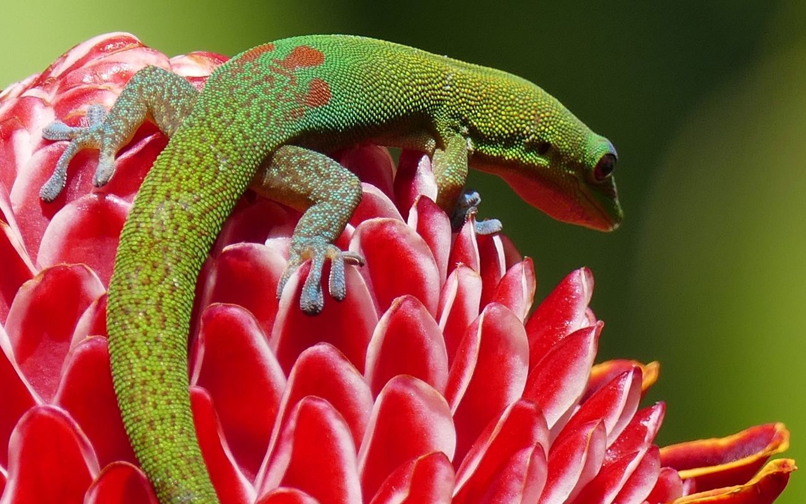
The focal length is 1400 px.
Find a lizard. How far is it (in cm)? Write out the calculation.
Position in the image: (293, 169)
Edge pixels: (108, 290), (523, 80)
Size in pixels = sqrt((523 - 108)^2 + (290 - 80)^2) = 465 px
True size: about 5.0 cm
Depth = focal length * true size / size in pixels = 1400 * 5.0 / 465 = 15.1 cm
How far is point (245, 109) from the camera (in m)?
0.151
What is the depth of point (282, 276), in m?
0.121
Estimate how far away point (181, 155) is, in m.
0.136
